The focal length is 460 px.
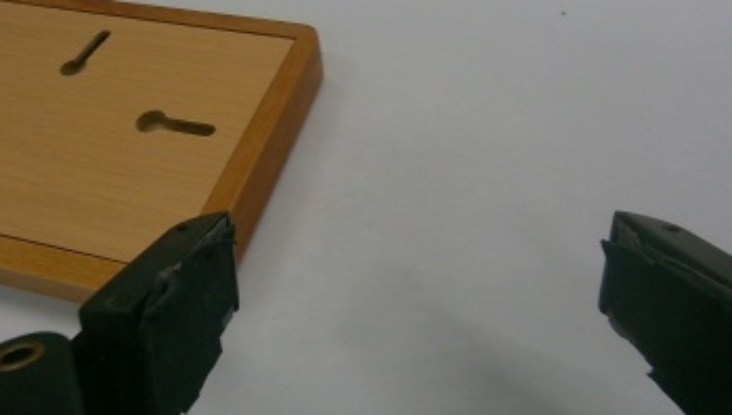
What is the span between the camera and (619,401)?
0.121 meters

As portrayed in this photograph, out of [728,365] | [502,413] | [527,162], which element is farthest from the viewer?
[527,162]

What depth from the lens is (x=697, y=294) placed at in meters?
0.068

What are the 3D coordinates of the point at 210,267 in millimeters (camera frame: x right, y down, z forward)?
(-28, 11, 82)

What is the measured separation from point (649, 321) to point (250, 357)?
0.101 metres

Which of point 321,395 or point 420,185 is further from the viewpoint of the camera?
point 420,185

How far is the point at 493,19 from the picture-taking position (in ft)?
0.712

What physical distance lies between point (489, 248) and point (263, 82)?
0.098m

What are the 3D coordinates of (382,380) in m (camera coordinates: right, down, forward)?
(0.005, 0.048, 0.127)

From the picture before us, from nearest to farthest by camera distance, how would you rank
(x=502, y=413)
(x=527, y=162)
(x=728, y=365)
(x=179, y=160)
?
(x=728, y=365)
(x=502, y=413)
(x=179, y=160)
(x=527, y=162)

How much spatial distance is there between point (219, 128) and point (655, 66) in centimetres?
18.5

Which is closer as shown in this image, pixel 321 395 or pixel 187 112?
pixel 321 395

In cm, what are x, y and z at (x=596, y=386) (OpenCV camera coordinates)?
(6.4, 5.0, 12.4)

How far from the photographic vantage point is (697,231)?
150 millimetres

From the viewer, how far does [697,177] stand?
163 mm

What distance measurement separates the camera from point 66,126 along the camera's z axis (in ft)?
0.510

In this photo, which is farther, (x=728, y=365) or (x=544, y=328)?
(x=544, y=328)

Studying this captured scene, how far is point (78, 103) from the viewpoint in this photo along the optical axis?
0.531 feet

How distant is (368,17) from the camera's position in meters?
0.220

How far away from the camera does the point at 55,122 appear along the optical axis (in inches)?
6.18

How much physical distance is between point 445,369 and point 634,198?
93 mm

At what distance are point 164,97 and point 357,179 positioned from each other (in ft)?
0.242

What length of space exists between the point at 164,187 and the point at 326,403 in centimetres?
7.9
